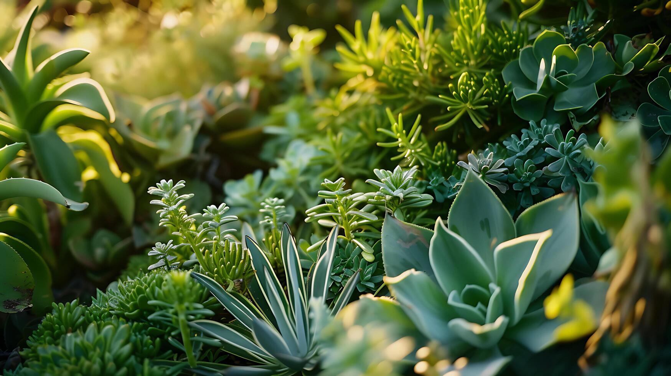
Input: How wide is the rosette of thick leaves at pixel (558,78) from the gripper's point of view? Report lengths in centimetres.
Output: 10.0 cm.
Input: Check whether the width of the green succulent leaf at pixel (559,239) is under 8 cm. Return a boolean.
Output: True
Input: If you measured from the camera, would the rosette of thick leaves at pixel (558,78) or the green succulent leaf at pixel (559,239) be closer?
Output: The green succulent leaf.
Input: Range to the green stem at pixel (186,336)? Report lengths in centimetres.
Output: 41.2 cm.
